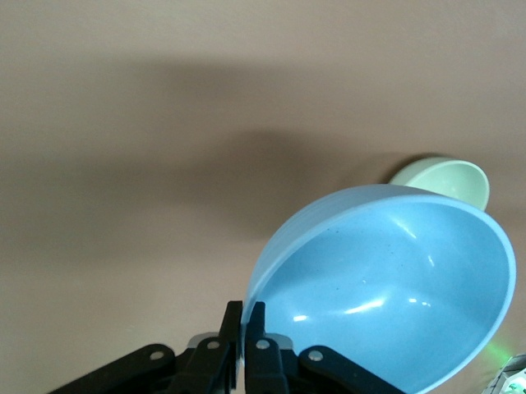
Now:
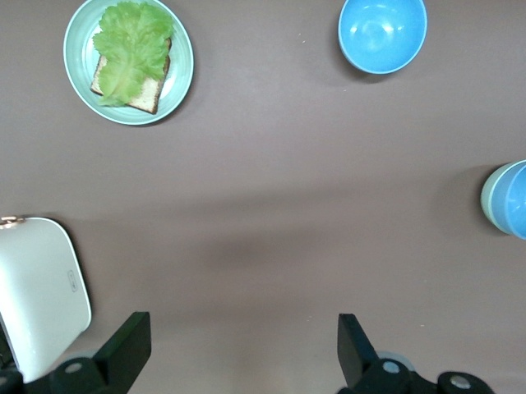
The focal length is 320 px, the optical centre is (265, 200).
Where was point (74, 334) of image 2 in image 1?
out of view
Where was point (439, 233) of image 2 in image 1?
hidden
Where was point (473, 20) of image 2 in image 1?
out of view
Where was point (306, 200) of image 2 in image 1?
[113, 180]
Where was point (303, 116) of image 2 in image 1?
[95, 24]
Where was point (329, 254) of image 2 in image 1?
[157, 256]
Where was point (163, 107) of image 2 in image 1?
out of view
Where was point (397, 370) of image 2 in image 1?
on the gripper
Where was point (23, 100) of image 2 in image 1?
out of view
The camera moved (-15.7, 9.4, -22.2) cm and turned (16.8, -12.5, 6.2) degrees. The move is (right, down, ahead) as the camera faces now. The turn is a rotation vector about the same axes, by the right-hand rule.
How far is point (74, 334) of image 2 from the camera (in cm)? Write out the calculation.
Match in image 1: out of view, so can't triangulate
Depth by eye: about 54.9 cm
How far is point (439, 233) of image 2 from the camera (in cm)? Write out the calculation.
Match in image 1: hidden, so can't triangulate
Depth by eye: about 60.1 cm
